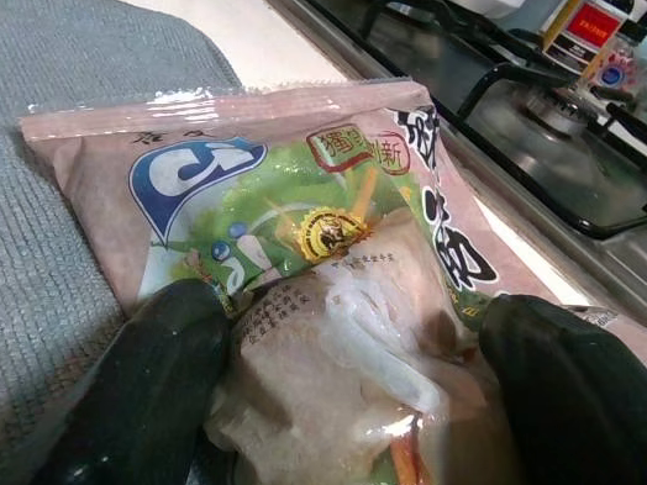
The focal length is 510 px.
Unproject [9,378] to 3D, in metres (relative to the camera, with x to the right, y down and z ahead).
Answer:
(-0.052, 0.023, 0.081)

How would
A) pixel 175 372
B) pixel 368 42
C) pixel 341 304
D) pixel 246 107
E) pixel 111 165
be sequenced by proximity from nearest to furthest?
pixel 175 372
pixel 341 304
pixel 111 165
pixel 246 107
pixel 368 42

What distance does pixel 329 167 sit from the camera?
12.1 cm

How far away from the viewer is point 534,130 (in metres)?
0.308

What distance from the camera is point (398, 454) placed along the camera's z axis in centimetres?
7.4

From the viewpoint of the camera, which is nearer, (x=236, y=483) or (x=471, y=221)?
(x=236, y=483)

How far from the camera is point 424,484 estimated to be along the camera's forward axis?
0.243ft

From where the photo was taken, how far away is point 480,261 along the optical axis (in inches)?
6.03

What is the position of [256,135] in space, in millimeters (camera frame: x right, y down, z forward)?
(-17, -28, 130)

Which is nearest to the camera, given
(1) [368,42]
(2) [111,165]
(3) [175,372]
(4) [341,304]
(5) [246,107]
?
(3) [175,372]

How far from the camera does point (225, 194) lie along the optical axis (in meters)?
0.109

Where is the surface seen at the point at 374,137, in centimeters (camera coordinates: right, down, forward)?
(1.4, -2.9, 14.2)

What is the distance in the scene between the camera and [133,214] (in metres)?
0.107

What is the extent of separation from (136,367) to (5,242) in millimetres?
51

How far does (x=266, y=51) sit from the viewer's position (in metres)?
0.241

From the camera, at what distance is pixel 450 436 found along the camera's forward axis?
78 mm

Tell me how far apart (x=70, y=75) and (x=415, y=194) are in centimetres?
10.7

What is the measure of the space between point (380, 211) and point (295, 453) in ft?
0.209

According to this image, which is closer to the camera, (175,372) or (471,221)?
(175,372)

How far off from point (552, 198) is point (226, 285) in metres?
0.184

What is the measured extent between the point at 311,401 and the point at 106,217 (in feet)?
0.201

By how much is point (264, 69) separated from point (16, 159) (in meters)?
0.134

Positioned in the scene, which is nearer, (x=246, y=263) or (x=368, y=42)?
(x=246, y=263)
